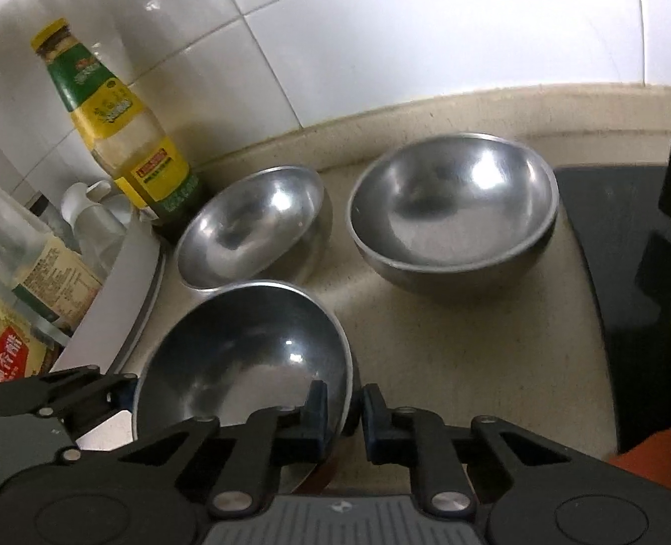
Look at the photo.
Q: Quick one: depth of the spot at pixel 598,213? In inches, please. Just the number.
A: 7.6
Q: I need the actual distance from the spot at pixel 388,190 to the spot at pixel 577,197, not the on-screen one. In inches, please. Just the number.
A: 5.1
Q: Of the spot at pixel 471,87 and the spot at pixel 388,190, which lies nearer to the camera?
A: spot at pixel 388,190
